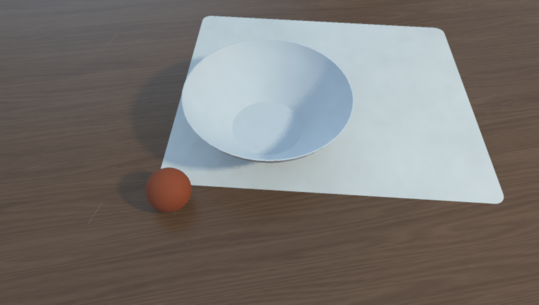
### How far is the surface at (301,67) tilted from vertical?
approximately 39°

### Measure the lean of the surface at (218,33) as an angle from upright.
approximately 90°

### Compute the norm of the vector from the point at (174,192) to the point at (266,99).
approximately 15.8 cm

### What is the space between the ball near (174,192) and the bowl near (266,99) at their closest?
approximately 3.5 cm

